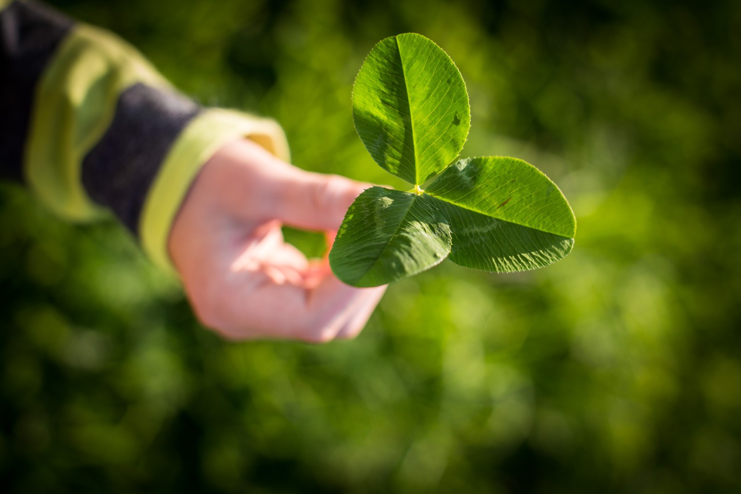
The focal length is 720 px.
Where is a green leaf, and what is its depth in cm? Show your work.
Position in the image: (503, 214)
Edge pixels: (433, 183), (571, 247)
Size in pixels = sqrt((571 - 433)**2 + (247 - 183)**2) = 152 px
Real size ~ 3.8 cm
Distance = focal length * real size / size in pixels = 720 * 3.8 / 152 = 18.0 cm
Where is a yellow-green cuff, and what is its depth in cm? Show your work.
Position in the image: (189, 167)
Edge pixels: (141, 239), (246, 115)
Size in pixels = sqrt((246 - 141)**2 + (239 - 115)**2) = 162 px
Real size ~ 5.8 cm
Distance = focal length * real size / size in pixels = 720 * 5.8 / 162 = 25.8 cm
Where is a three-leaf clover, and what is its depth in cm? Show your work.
Position in the image: (456, 191)
Edge pixels: (364, 62), (498, 271)
Size in pixels = sqrt((498 - 364)**2 + (271 - 62)**2) = 248 px
Real size ~ 6.2 cm
Distance = focal length * real size / size in pixels = 720 * 6.2 / 248 = 18.0 cm
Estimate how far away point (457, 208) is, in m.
0.186
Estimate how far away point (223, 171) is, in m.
0.250
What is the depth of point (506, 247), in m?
0.181
